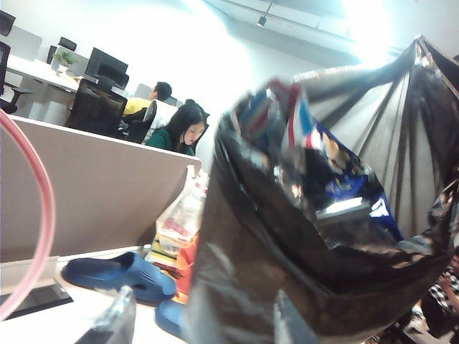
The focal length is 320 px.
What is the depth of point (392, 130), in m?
0.386
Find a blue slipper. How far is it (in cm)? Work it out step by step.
Pixel: (153, 287)
Endpoints: (71, 260), (175, 285)
Span in pixels = √((175 - 71)² + (285 - 260)²) = 107 px
Physical span ≈ 26.7 cm
Distance = focal length · physical span / span in pixels = 320 · 26.7 / 107 = 79.9 cm
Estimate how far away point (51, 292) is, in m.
0.728
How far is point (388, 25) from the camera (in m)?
3.282
